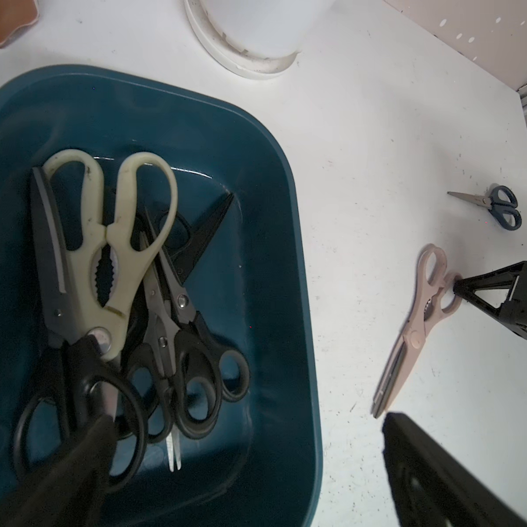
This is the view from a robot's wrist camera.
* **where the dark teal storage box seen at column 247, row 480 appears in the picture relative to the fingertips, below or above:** Below.
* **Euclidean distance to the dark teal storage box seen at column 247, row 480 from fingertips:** 0.131m.
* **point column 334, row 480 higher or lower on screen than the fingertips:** Lower.
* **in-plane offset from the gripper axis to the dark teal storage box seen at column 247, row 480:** Left: 0.002m and down: 0.121m.
